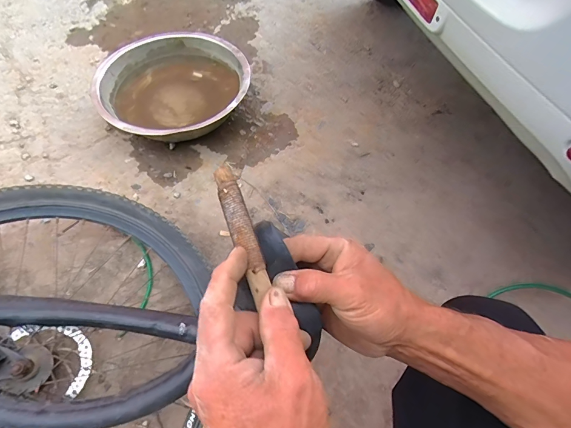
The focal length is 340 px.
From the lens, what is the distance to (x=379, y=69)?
104.7 cm

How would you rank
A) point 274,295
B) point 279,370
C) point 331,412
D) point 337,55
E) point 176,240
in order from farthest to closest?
point 337,55 → point 176,240 → point 331,412 → point 274,295 → point 279,370

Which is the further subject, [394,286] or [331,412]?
[331,412]

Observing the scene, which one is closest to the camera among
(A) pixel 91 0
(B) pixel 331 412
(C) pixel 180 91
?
(B) pixel 331 412

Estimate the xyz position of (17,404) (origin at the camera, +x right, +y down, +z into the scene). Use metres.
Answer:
(-0.380, 0.269, 0.482)

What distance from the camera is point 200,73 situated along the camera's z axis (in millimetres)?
970

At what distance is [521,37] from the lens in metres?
0.455

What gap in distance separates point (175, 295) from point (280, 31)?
0.882 metres

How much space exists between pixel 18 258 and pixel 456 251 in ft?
3.155

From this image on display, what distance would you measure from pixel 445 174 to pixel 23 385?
945 millimetres

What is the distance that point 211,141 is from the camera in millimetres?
887

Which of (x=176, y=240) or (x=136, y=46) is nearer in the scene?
(x=176, y=240)

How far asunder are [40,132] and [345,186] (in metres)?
0.819

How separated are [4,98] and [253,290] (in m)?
1.122

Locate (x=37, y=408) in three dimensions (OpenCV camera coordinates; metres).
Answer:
(-0.348, 0.273, 0.479)

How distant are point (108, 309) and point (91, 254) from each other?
0.736 ft

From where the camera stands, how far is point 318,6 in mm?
1159

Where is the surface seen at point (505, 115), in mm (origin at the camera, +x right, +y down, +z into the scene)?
(360, -161, 556)

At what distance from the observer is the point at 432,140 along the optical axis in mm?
904

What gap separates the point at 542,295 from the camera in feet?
2.332

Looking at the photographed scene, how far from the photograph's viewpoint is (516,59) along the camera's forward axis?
481 mm

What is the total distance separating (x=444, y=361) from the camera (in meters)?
0.276

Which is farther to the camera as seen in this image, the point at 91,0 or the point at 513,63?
the point at 91,0
